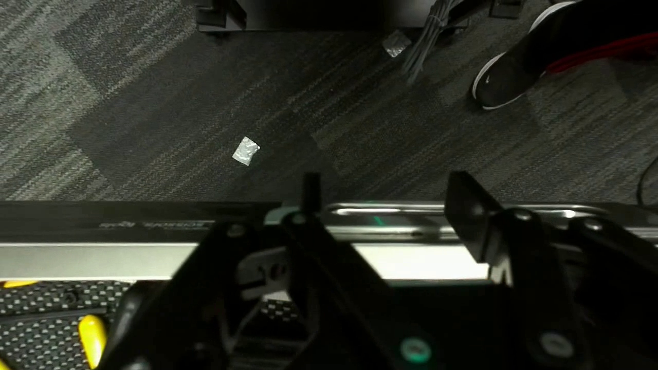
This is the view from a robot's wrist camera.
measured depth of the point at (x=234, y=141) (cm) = 97
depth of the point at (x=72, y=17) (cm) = 92
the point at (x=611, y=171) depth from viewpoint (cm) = 98
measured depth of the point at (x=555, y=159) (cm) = 98
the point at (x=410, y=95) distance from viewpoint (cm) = 95
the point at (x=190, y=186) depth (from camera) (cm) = 98
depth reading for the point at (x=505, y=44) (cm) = 93
